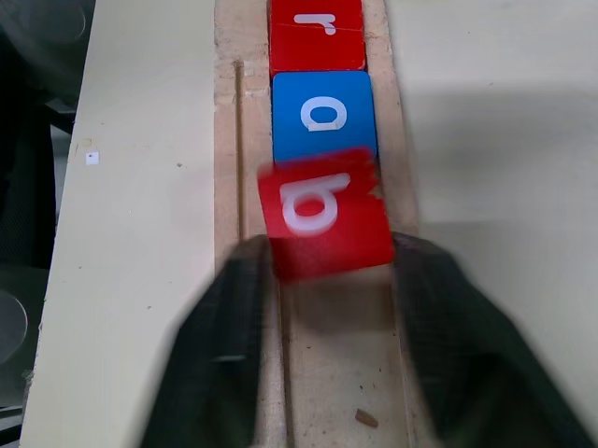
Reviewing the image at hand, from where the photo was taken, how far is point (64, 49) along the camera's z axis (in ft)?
0.944

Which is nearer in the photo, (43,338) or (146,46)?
(43,338)

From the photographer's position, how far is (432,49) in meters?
0.135

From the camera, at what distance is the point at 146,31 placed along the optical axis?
142 millimetres

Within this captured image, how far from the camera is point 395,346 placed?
10.4 cm

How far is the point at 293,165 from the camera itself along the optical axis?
103mm

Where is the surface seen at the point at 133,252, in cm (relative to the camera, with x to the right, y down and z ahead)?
(-5.3, 1.0, 12.0)

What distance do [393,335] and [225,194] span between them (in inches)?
2.62

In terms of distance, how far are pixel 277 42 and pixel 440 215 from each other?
0.261 feet

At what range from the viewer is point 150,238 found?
121 mm

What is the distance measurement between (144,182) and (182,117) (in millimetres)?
27

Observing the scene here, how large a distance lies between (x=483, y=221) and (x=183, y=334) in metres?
0.097

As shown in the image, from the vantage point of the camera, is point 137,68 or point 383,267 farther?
point 137,68

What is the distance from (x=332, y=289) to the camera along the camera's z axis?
10.8 cm

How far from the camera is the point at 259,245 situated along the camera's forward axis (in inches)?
3.91

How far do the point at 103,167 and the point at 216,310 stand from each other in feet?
0.276

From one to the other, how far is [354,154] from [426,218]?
3.4 centimetres

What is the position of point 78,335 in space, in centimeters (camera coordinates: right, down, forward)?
(-6.7, 3.5, 11.4)

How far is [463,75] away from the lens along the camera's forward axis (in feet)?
0.434

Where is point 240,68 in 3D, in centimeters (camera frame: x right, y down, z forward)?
(-1.9, -5.4, 12.9)

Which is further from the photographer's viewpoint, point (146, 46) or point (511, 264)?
point (146, 46)
